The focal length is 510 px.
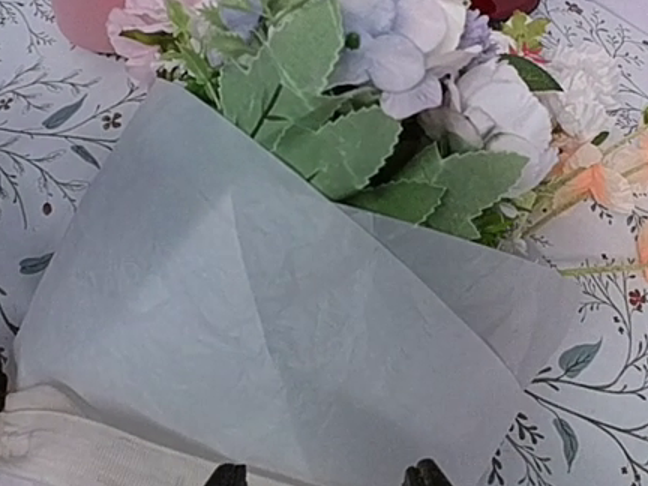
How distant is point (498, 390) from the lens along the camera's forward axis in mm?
158

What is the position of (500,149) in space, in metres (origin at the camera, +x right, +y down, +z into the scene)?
(0.052, -0.028, 0.144)

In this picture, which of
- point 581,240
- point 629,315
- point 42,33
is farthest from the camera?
point 42,33

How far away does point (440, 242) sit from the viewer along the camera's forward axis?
149 mm

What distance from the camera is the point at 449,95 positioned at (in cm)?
14.1

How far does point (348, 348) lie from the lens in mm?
144

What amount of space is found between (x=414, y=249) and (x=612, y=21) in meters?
0.413

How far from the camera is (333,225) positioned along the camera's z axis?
145 mm

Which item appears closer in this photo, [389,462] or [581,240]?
[389,462]

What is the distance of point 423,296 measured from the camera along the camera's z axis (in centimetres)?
14.6

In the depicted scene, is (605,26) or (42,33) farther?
(605,26)

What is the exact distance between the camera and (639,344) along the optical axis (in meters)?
0.248

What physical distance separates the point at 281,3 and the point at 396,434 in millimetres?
127

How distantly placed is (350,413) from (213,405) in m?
0.041

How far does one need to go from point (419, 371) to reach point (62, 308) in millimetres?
120

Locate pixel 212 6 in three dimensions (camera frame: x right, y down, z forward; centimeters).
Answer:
(-3.2, -6.8, 13.4)

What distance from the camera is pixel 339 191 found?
0.148m

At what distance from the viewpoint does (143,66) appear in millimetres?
268

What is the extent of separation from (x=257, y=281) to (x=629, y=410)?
214mm

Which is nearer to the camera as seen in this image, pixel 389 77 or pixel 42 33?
pixel 389 77

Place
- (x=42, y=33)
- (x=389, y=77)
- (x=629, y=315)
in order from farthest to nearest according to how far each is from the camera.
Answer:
(x=42, y=33) → (x=629, y=315) → (x=389, y=77)

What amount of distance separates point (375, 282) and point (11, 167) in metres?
0.243

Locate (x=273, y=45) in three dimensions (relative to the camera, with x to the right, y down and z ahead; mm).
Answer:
(-14, -53, 131)
